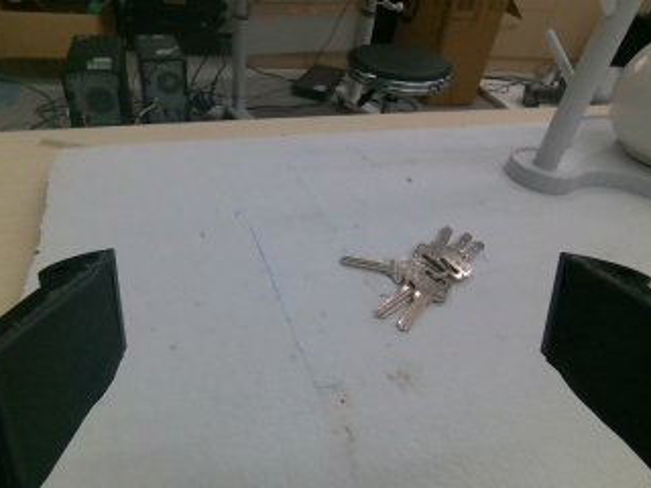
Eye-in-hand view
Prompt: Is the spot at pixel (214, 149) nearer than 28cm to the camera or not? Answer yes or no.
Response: No

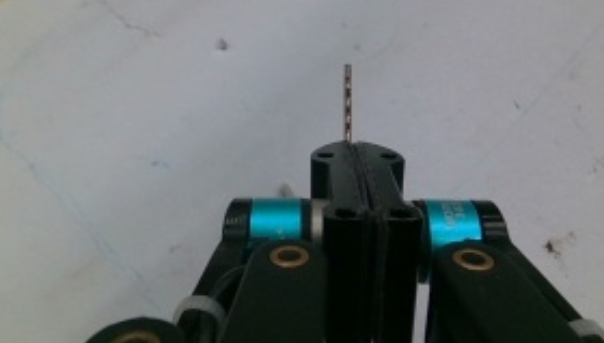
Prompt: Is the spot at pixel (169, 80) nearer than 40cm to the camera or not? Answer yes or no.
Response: Yes

